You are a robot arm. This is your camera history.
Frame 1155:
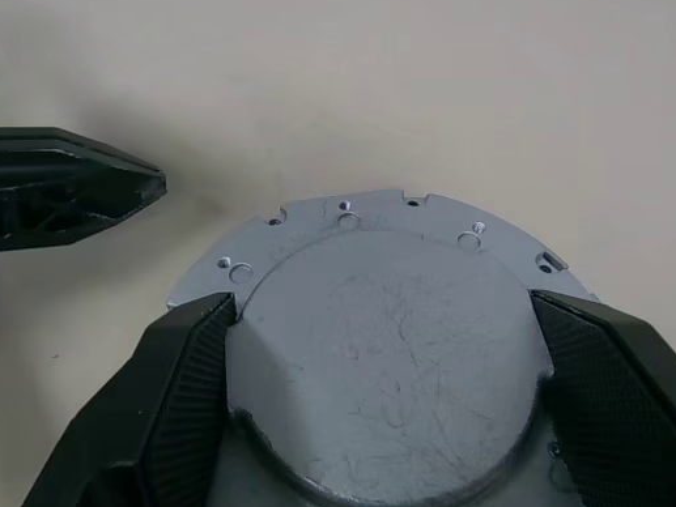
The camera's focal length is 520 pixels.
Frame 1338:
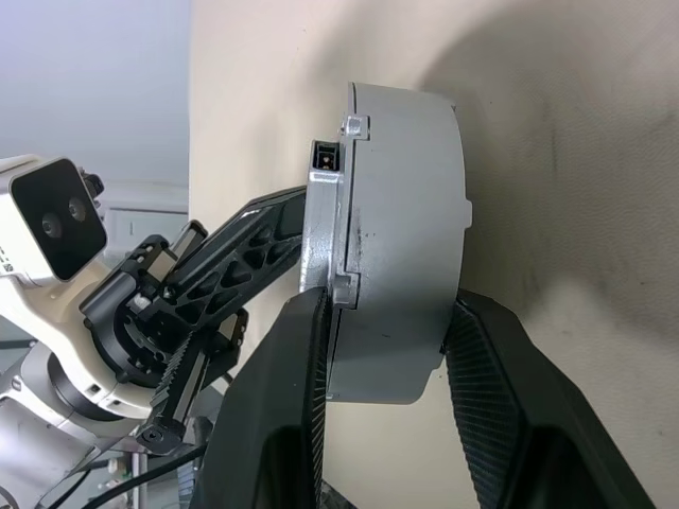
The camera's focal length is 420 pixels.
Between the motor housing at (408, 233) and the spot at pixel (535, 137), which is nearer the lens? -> motor housing at (408, 233)
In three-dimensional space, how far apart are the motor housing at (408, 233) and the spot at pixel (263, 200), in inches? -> 2.9
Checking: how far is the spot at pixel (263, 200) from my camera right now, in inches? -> 5.7
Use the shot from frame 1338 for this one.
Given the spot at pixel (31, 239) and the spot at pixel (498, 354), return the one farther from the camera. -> spot at pixel (31, 239)
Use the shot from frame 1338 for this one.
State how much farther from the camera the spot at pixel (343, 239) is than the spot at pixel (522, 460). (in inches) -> 0.9
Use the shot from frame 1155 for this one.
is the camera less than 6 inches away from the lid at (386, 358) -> yep
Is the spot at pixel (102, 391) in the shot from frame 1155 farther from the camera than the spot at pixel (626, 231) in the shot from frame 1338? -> nope
